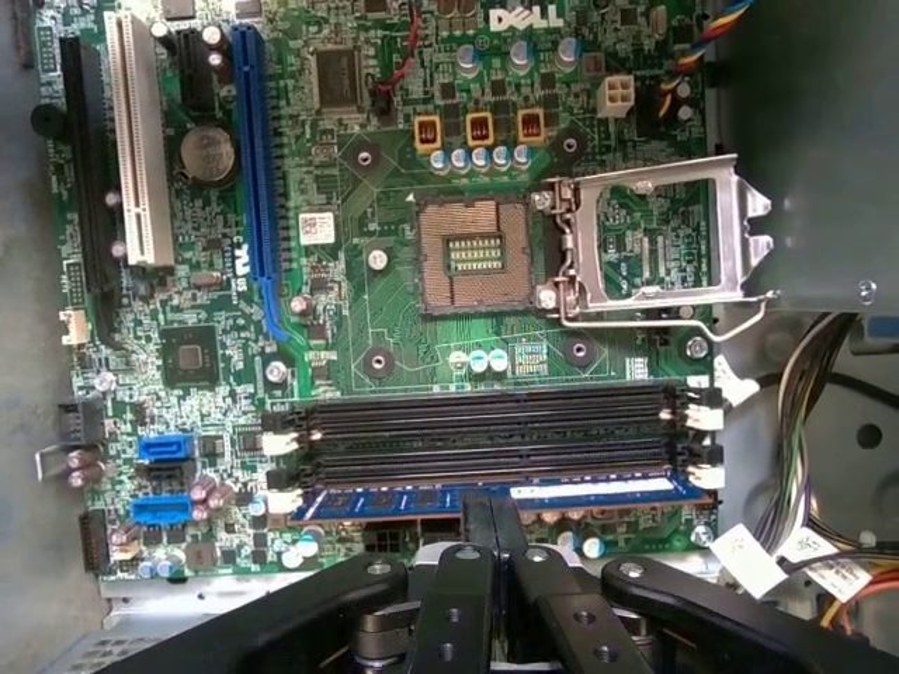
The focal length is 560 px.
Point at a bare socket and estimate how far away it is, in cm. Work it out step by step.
Pixel: (474, 252)
Edge pixels: (471, 201), (478, 310)
Size in pixels = sqrt((478 - 471)^2 + (310 - 201)^2) = 109 px
Real size ≈ 4.0 cm
Depth = focal length * real size / size in pixels = 560 * 4.0 / 109 = 20.6 cm
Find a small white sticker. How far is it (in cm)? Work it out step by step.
Pixel: (318, 226)
Edge pixels: (298, 227), (335, 227)
Size in pixels = 335 - 298 = 37 px
Real size ≈ 1.4 cm
Depth = focal length * real size / size in pixels = 560 * 1.4 / 37 = 21.2 cm
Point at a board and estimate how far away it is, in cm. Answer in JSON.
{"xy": [379, 302], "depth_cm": 20.7}
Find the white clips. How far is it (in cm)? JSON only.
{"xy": [283, 499], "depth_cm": 19.5}
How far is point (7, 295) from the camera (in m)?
0.19
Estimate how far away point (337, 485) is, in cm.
20.5
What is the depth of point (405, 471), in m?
0.21
